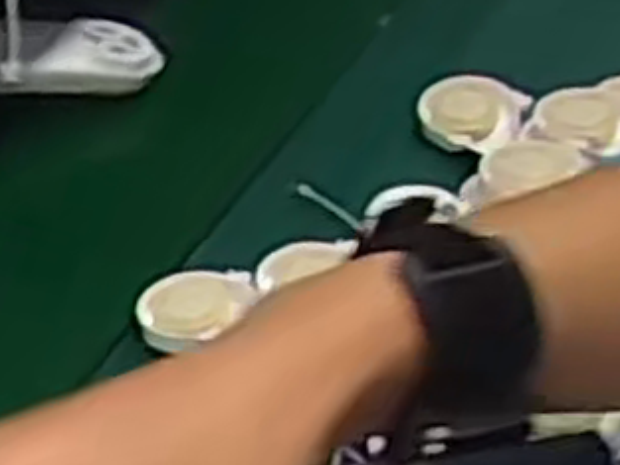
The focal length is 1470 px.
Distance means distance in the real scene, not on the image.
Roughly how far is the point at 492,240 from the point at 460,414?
1.84 inches

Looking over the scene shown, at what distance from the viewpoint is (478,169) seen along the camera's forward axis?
2.157 feet

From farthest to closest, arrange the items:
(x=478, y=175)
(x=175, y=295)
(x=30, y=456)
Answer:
(x=478, y=175) > (x=175, y=295) > (x=30, y=456)

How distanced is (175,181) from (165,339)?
0.657 ft

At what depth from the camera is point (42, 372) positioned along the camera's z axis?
2.449 ft

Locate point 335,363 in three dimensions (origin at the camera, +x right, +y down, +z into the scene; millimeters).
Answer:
(6, 32, 363)

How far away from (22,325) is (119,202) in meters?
0.081

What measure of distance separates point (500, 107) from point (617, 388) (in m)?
0.311

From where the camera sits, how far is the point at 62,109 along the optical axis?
73.6 cm

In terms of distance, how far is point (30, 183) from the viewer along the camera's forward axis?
28.99 inches

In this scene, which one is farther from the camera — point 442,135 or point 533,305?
point 442,135

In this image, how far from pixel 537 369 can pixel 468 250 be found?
4.1 centimetres

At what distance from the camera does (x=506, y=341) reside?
0.391 metres

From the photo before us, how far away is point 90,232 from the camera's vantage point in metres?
0.756

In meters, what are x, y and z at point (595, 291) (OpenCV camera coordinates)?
(0.076, 0.016, 0.405)

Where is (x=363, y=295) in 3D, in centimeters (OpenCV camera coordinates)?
(1.3, 1.6, 37.6)

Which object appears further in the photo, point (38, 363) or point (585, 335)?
point (38, 363)

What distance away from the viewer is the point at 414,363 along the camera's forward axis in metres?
0.370

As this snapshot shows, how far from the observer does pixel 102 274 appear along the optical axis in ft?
2.492

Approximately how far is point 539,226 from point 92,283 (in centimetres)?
39.8

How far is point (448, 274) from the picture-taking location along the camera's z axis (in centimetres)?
38.1

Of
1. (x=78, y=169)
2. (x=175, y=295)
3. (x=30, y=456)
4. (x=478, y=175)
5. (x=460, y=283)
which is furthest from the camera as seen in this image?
(x=78, y=169)

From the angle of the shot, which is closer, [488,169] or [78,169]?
[488,169]
